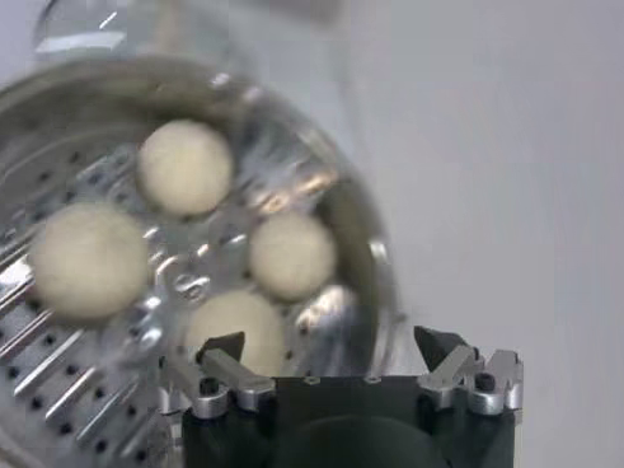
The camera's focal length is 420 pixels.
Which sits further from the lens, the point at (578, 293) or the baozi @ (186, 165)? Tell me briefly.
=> The point at (578, 293).
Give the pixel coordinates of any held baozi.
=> I can't tell, because I don't see any held baozi.
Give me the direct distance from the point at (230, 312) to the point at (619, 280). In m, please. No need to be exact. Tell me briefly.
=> Roughly 0.34 m in a straight line.
